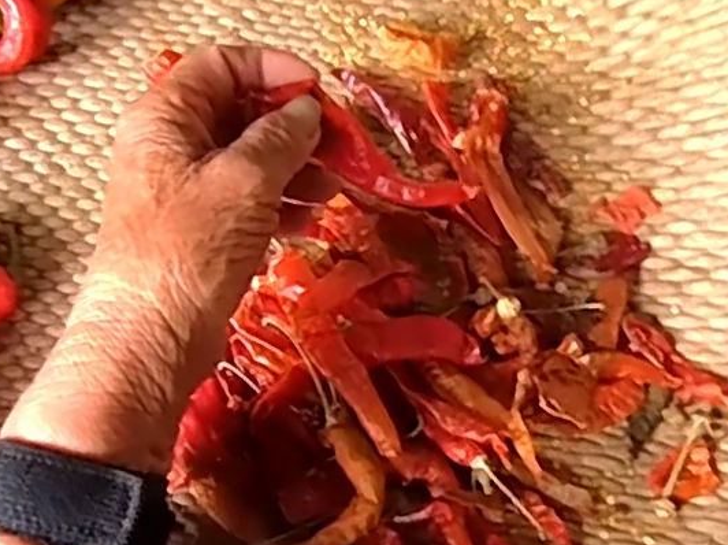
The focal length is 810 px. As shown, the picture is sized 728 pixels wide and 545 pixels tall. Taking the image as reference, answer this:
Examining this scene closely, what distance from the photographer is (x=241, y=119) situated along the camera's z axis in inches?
11.82

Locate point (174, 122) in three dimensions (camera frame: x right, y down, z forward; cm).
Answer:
(-6.1, -4.8, 25.8)

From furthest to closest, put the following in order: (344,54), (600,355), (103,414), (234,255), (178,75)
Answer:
(344,54) → (600,355) → (178,75) → (234,255) → (103,414)

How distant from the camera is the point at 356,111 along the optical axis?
431mm

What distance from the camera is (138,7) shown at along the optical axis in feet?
1.47

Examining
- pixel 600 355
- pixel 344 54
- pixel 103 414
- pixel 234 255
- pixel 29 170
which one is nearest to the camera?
pixel 103 414

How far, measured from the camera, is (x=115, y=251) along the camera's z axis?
235mm

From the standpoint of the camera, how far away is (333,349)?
31.9 cm

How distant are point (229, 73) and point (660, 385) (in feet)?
0.75

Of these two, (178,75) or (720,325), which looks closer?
(178,75)

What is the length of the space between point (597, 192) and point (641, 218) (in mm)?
26

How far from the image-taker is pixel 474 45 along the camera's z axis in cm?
46.3

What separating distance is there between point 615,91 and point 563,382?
7.14 inches

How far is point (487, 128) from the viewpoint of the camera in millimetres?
416

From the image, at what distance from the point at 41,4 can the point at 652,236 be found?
32.4cm

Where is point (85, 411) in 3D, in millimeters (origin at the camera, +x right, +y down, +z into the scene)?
(-76, 38, 216)

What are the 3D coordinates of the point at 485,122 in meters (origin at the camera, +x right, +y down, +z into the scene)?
(0.061, -0.075, 0.416)

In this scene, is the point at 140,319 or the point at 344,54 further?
the point at 344,54

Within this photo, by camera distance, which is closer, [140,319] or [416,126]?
[140,319]

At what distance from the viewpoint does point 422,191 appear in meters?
0.31

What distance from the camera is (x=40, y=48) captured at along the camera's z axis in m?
0.41

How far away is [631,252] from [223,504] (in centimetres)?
22.5
